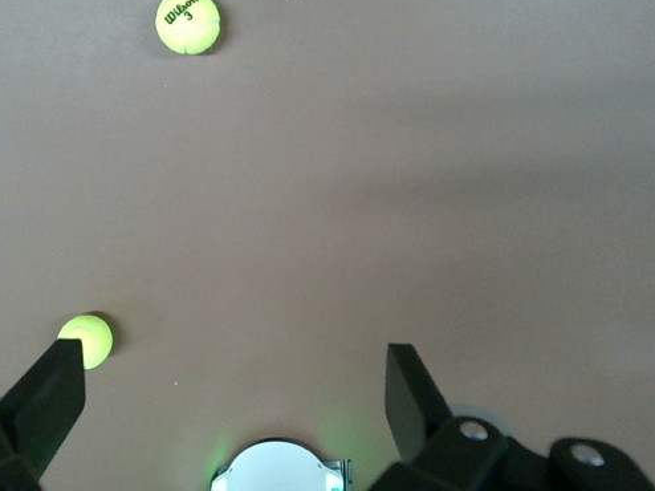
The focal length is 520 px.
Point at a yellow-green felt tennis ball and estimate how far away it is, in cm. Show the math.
Position in the image: (88, 328)
Endpoints: (73, 319), (105, 357)
Apparent span = √((105 - 73)² + (357 - 319)²) = 50 px
Actual span ≈ 6.4 cm
Distance = focal length × actual span / apparent span = 520 × 6.4 / 50 = 66.6 cm
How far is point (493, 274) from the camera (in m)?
0.66
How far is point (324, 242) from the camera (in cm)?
65.1
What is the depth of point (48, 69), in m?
0.61
